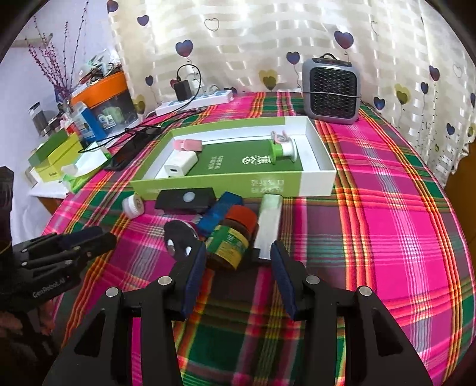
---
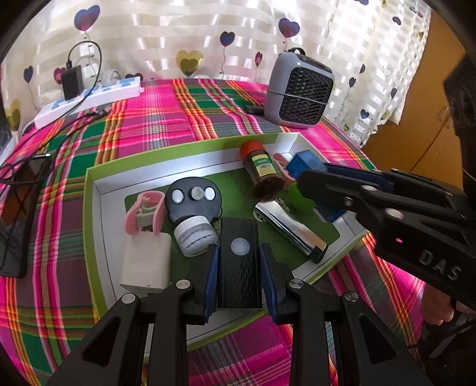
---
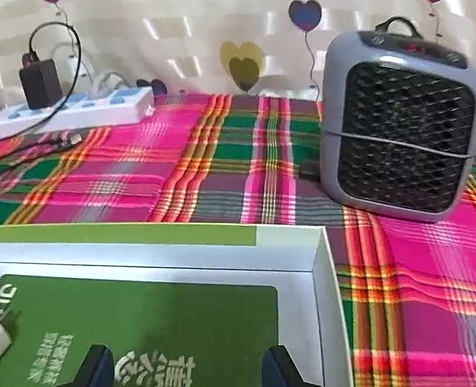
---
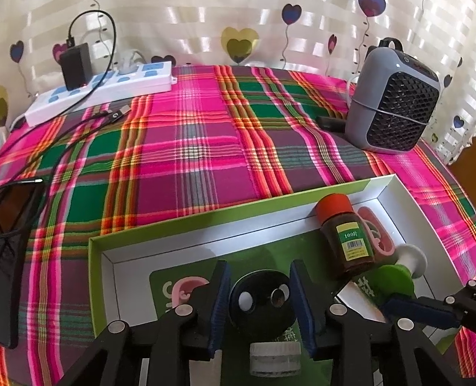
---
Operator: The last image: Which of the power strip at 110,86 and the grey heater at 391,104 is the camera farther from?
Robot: The power strip
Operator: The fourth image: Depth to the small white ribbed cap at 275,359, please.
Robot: 8.6 centimeters
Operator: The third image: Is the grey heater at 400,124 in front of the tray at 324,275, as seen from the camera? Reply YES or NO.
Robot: NO
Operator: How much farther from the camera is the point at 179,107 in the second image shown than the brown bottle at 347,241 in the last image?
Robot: 13.6 centimeters
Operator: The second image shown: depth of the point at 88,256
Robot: 8.0 centimeters
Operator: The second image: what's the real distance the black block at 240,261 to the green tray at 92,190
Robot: 13.2 centimeters
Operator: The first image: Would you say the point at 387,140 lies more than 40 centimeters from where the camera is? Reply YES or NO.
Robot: NO
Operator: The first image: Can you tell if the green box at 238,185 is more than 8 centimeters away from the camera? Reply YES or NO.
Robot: YES
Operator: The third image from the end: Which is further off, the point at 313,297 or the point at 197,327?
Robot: The point at 197,327
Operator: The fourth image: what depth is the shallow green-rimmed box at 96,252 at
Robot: 11.0 centimeters
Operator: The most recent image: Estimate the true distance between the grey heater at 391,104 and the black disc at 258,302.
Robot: 22.9 centimeters
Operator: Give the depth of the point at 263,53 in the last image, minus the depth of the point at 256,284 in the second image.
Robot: 27.1 centimeters
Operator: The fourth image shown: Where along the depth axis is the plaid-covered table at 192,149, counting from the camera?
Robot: 20.8 centimeters
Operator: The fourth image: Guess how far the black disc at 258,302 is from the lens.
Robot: 11.0 centimeters
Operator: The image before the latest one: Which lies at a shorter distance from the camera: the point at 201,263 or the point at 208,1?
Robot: The point at 201,263
